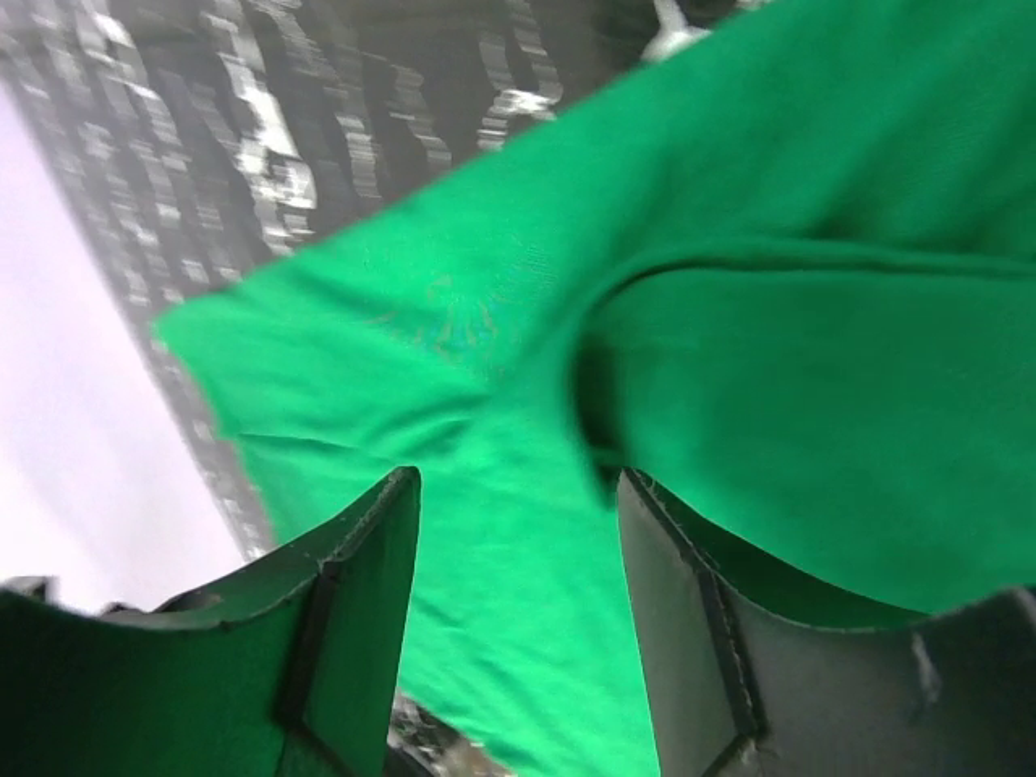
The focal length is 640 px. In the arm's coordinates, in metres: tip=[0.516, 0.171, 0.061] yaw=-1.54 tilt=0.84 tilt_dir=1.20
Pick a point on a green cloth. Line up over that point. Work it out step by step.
Green cloth: pixel (742, 282)
Going straight down, the gripper lands at: (626, 407)
Error right in the picture ≈ 0.027 m
Error up in the picture ≈ 0.045 m
Picture right, in the arm's axes = (cos(yaw), sin(yaw)) = (cos(-1.54), sin(-1.54)) = (0.031, -1.000)
Picture up, in the arm's axes = (-sin(yaw), cos(yaw)) = (1.000, 0.031)
Move = error right × picture right + error up × picture up = 0.027 × (0.031, -1.000) + 0.045 × (1.000, 0.031) = (0.046, -0.026) m
Goal = tip + move = (0.516, 0.171) + (0.046, -0.026) = (0.562, 0.145) m
Length of the move = √(0.046² + (-0.026)²) = 0.053 m
Lined up to begin with (within 0.02 m)? 0.053 ≥ 0.02, so no
